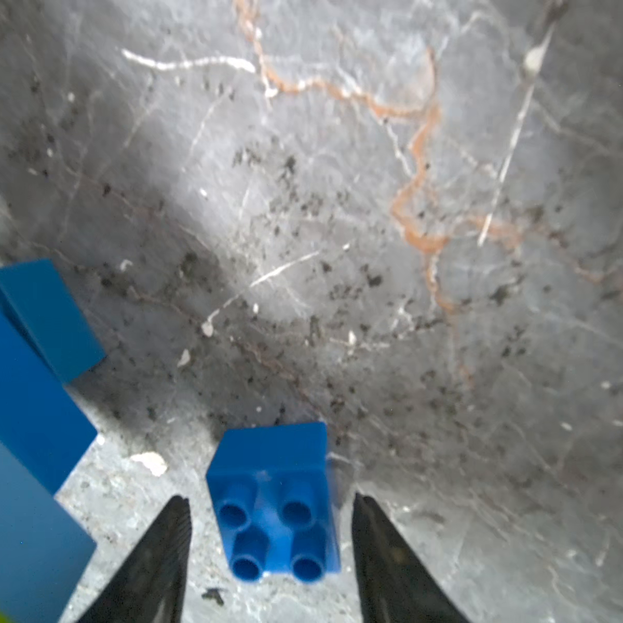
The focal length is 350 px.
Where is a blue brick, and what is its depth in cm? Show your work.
Location: (268, 474)
Edges: (214, 511), (330, 499)
Apparent size = sqrt((330 - 214)**2 + (511 - 499)**2) = 117 px
Actual size ~ 2.9 cm
Depth = focal length * actual size / apparent size = 350 * 2.9 / 117 = 8.7 cm
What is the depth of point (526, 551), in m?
0.10
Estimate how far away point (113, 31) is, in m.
0.08
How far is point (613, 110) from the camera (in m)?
0.07
